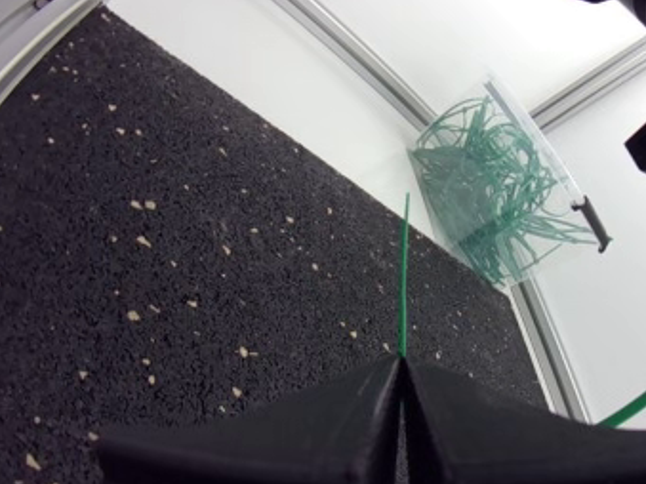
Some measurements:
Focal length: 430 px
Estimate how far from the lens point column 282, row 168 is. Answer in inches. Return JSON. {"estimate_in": 12.5}
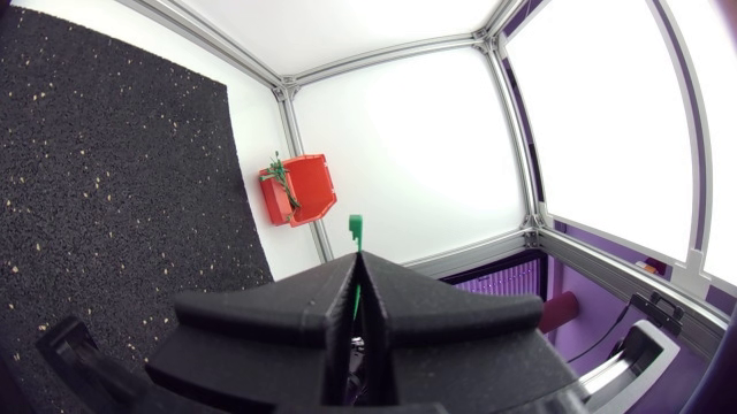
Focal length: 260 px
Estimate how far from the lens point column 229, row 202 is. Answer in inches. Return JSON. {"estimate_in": 16.5}
